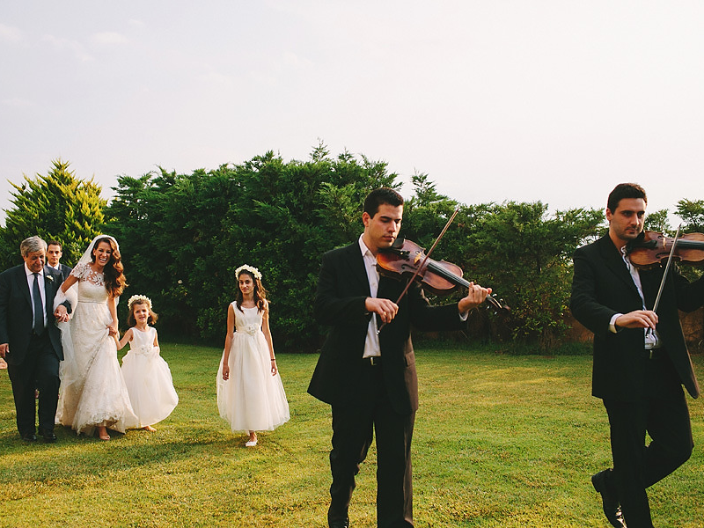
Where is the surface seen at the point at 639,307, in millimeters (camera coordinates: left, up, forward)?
(-1976, -300, 4002)

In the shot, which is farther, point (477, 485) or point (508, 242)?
point (508, 242)

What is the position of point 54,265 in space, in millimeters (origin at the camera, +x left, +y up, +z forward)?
(3956, -17, 7581)

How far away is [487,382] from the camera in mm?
10186

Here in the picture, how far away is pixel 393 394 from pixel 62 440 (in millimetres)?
4997

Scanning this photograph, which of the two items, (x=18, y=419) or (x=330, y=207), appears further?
(x=330, y=207)

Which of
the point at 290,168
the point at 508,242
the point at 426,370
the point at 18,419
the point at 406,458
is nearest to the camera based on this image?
the point at 406,458

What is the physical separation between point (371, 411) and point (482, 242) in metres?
10.5

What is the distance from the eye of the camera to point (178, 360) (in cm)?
1383

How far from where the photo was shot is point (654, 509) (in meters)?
4.57

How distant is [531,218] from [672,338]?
9986 mm

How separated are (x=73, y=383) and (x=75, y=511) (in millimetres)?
3024

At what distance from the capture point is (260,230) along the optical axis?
15.9m

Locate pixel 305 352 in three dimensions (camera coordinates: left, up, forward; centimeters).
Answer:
(126, -240, 1563)

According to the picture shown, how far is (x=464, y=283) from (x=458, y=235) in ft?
38.0

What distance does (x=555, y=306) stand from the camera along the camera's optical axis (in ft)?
43.1

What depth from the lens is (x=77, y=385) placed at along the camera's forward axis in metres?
7.27

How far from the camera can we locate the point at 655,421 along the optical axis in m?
3.97

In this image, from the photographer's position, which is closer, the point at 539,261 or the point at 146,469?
the point at 146,469

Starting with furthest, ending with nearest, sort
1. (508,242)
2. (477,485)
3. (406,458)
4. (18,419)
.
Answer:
(508,242) > (18,419) > (477,485) > (406,458)

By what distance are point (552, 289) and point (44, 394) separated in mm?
10380

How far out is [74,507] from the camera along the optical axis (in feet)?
15.3

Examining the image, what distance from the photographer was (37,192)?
2430 centimetres
